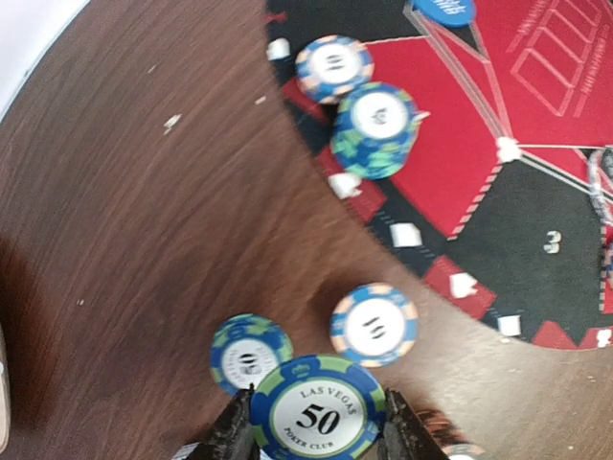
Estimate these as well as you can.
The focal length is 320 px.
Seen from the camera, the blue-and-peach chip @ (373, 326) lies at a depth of 14.7 cm.
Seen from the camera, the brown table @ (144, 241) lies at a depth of 16.8 cm.
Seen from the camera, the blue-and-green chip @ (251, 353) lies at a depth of 14.6 cm.
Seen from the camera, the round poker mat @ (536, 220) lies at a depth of 16.4 cm.
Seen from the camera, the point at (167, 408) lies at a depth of 16.1 cm.
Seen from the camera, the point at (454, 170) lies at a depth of 16.7 cm.
